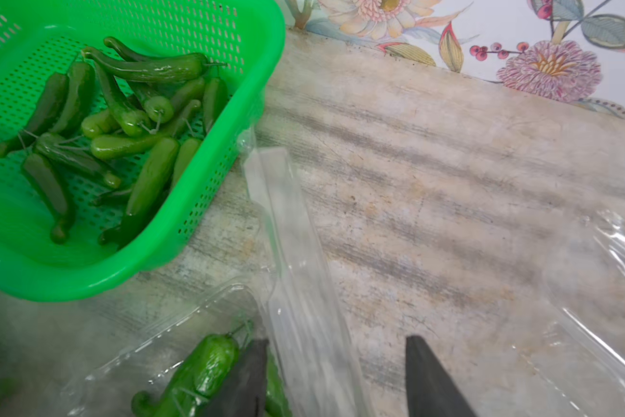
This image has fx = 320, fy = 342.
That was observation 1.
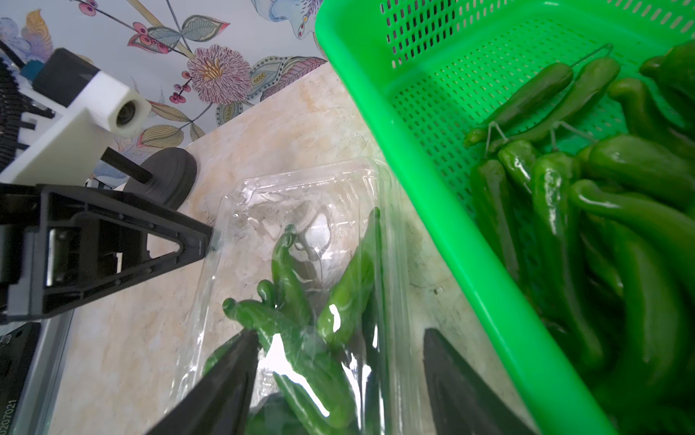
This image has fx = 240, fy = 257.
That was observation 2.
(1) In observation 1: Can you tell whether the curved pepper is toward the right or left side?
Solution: left
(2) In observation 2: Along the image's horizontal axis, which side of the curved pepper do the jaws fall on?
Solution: left
